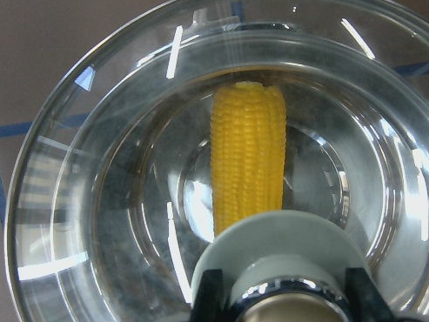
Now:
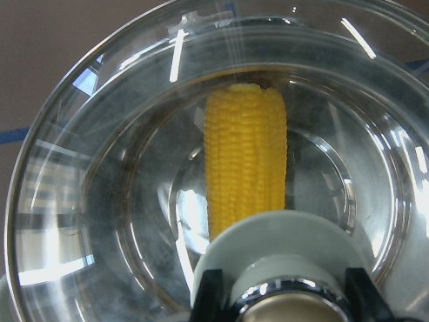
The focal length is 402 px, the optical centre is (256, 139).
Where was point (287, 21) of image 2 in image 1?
[286, 26]
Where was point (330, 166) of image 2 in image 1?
[326, 160]
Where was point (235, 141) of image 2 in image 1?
[238, 133]
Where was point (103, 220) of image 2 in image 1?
[118, 201]
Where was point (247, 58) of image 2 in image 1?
[250, 58]
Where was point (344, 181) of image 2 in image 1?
[339, 173]
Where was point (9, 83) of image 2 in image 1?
[33, 78]
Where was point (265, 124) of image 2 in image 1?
[266, 118]
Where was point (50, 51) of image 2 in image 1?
[72, 49]
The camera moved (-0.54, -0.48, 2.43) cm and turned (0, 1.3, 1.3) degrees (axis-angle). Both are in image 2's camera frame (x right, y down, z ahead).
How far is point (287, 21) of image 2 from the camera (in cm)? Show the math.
Same point in image 1: (286, 26)
Lens distortion: small
Corrected for the turn = (286, 26) rotated by (0, -1.3, -1.3) degrees = (274, 26)
Shift in x = 274 − 287 = -13 px
Pixels from centre = 274 − 256 = 18 px
Depth = (focal length × move right − pixels from centre × move ahead) / shift = (402 × (-0.54) − 18 × 2.43) / (-13) = (-217.08 − 43.74) / (-13) = -260.82 / (-13) = 20.1 cm
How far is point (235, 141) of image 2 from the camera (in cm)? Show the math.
Same point in image 1: (238, 133)
Lens distortion: small
Corrected for the turn = (238, 133) rotated by (0, -1.3, -1.3) degrees = (229, 134)
Shift in y = 134 − 141 = -7 px, too small to triangulate
Estimated depth ≈ 23.2 cm
